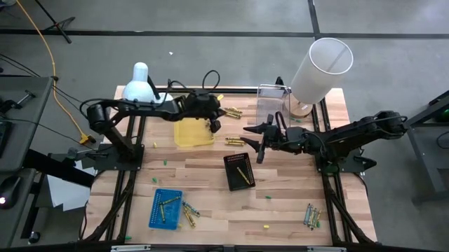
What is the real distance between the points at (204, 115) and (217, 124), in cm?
6.7
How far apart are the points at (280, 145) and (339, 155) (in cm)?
28.3
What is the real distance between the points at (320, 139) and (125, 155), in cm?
75.2
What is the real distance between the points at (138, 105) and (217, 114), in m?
0.325
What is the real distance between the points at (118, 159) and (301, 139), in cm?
72.5
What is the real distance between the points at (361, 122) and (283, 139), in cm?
24.6
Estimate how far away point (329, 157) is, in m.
0.921
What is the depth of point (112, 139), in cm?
81.3
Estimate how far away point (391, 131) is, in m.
0.683
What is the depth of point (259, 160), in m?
0.759
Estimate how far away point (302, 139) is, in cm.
69.9
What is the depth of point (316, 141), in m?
0.759
